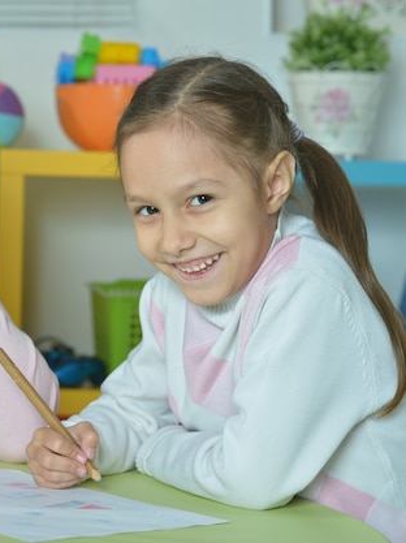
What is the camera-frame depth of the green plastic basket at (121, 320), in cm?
310.6
